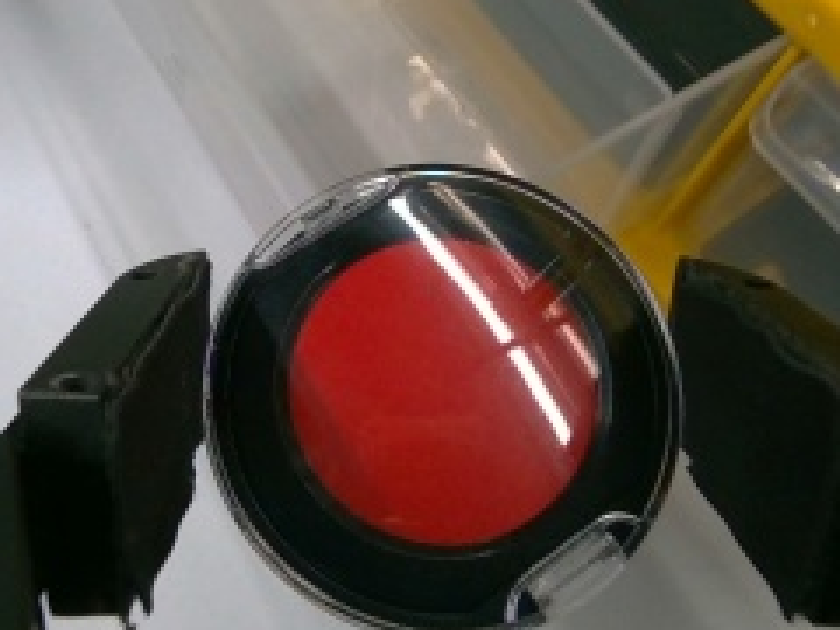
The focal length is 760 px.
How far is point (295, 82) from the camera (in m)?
0.269
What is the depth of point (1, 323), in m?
0.235
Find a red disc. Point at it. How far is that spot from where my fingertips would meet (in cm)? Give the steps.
Where the fingertips would meet: at (422, 292), depth ≈ 11.2 cm
Red disc: at (442, 393), depth ≈ 8.2 cm
Forward = object depth - fingertip depth = 8.2 - 11.2 = -3.0 cm
Right of the fingertips ≈ 0.0 cm
Down from the fingertips ≈ 0.9 cm
Straight-line distance = √(forward² + right² + down²) = √((-3.0)² + 0.0² + 0.9²) = 3.1 cm
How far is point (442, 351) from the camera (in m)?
0.084
